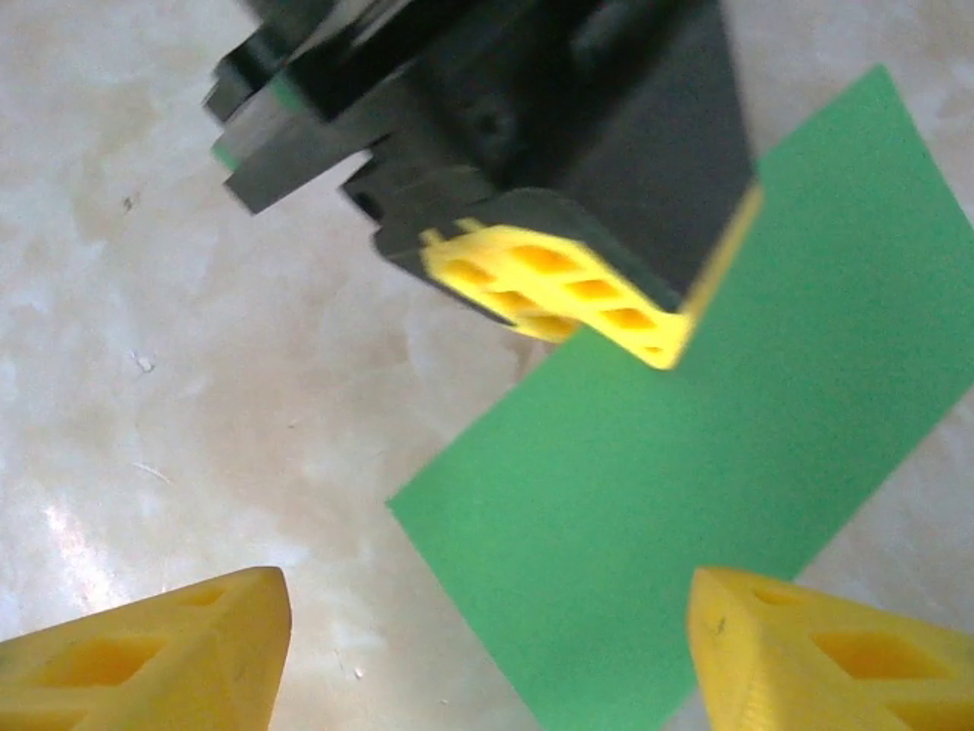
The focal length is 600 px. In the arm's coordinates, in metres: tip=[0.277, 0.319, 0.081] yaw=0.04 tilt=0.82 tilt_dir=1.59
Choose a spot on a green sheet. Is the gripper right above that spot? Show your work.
Green sheet: pixel (586, 646)
Going straight down, the gripper lands at: (482, 599)
Gap right in the image ≈ 0.026 m
Gap up in the image ≈ -0.011 m
Image right, in the arm's axes = (cos(yaw), sin(yaw)) = (cos(0.04), sin(0.04)) = (0.999, 0.040)
Image up, in the arm's axes = (-sin(yaw), cos(yaw)) = (-0.040, 0.999)
Move = gap right × image right + gap up × image up = 0.026 × (0.999, 0.040) + (-0.011) × (-0.040, 0.999) = (0.026, -0.010) m
Goal = tip + move = (0.277, 0.319) + (0.026, -0.010) = (0.303, 0.309) m
Length of the move = √(0.026² + (-0.010)²) = 0.028 m
Lined up (within 0.02 m)? 0.028 ≥ 0.02, so no
